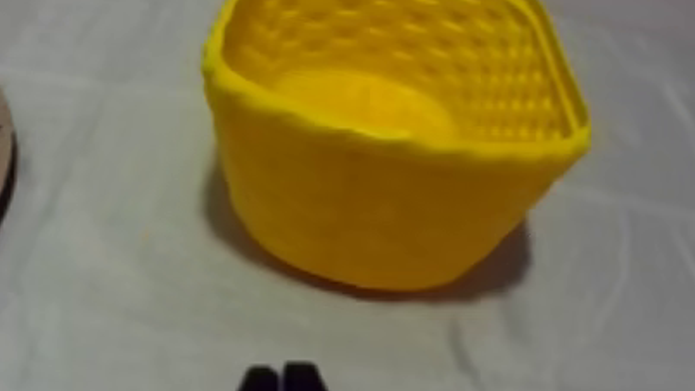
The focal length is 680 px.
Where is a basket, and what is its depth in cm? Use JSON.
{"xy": [377, 172], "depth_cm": 26.7}
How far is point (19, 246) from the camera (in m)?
0.324
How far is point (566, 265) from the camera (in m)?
0.377
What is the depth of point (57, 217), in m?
0.342
